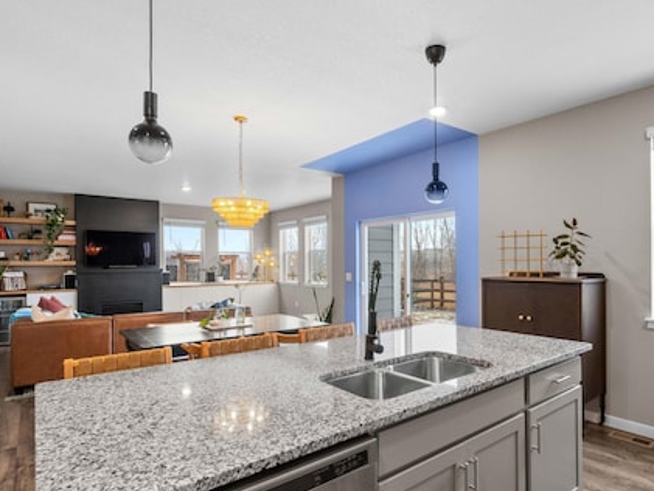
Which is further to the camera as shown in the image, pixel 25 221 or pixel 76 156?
pixel 25 221

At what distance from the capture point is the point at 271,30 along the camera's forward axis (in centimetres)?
249

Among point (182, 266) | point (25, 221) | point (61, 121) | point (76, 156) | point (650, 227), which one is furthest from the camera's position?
point (182, 266)

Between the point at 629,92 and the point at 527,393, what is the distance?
2728 mm

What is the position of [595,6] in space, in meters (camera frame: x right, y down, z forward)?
(1.40, -1.24, 2.10)

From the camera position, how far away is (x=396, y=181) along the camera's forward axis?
5.30m

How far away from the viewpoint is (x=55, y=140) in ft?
15.7

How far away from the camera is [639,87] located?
3.01 m

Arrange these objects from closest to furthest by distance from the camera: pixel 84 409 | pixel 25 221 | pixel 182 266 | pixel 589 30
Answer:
pixel 84 409
pixel 589 30
pixel 25 221
pixel 182 266

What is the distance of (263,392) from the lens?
4.92 feet

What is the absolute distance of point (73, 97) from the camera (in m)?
3.54

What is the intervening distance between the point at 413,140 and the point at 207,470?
4.15 meters

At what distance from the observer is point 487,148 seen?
420cm

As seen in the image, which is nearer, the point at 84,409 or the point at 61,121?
the point at 84,409

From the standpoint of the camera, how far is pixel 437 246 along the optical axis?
4.91 m

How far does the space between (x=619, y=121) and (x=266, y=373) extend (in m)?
3.30

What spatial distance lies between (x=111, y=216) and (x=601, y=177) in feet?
26.9

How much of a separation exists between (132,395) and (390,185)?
4363mm

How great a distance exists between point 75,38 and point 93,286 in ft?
21.2

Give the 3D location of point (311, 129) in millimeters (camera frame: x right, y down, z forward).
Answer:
(-129, -1133, 4203)

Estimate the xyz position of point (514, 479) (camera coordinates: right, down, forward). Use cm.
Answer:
(79, 98, 165)

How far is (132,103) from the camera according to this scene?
3.64 metres

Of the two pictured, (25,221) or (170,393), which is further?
(25,221)
